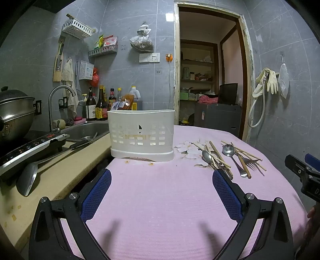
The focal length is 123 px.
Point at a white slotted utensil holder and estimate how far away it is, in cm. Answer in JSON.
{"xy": [141, 135], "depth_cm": 30.6}
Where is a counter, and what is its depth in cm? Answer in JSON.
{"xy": [60, 174], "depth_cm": 20.6}
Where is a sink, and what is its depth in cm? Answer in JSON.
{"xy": [86, 130], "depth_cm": 77.1}
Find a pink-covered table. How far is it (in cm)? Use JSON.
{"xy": [160, 200], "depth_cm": 18.2}
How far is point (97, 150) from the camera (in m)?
0.36
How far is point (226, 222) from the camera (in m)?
0.12
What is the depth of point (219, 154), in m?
0.35
